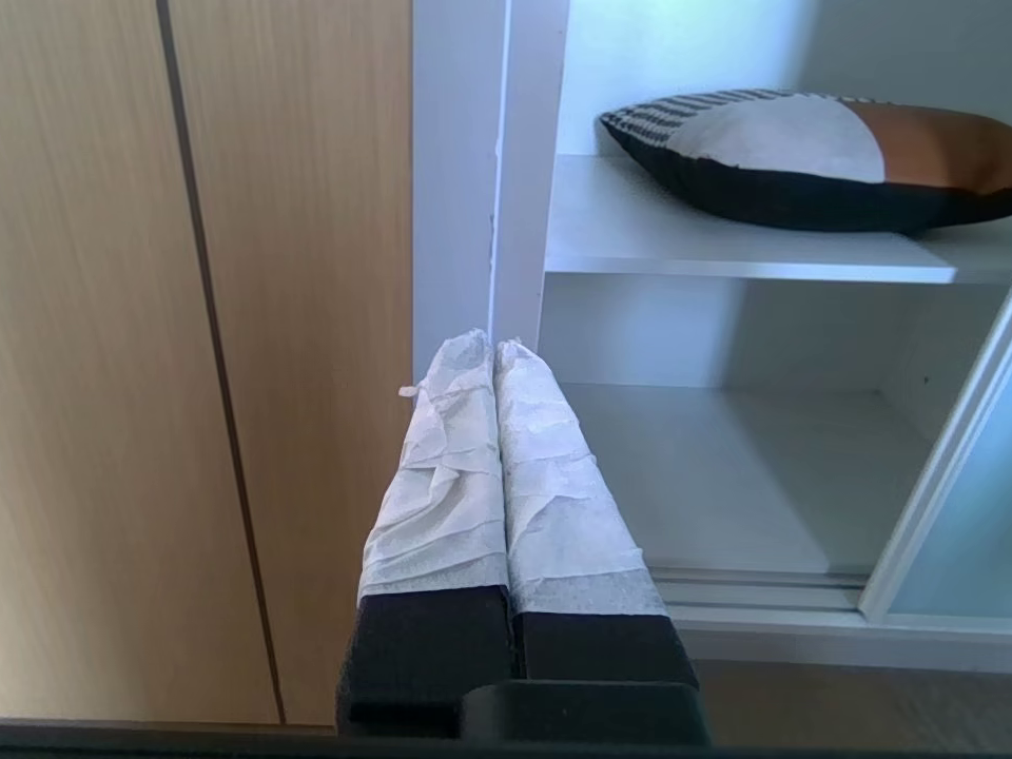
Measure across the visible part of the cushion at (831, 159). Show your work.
Physical size: about 15.7 cm
Opposite edges: (825, 230), (838, 98)
Apparent size = sqrt((838 - 825)^2 + (230 - 98)^2) = 133 px
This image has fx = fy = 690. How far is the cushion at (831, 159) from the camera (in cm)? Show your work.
Depth = focal length * physical size / apparent size = 690 * 15.7 / 133 = 81.5 cm
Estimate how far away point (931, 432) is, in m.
1.131
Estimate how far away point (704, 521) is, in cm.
101.7
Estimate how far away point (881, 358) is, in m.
1.270
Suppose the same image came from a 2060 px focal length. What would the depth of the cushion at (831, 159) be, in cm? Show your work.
Depth = focal length * physical size / apparent size = 2060 * 15.7 / 133 = 243.2 cm
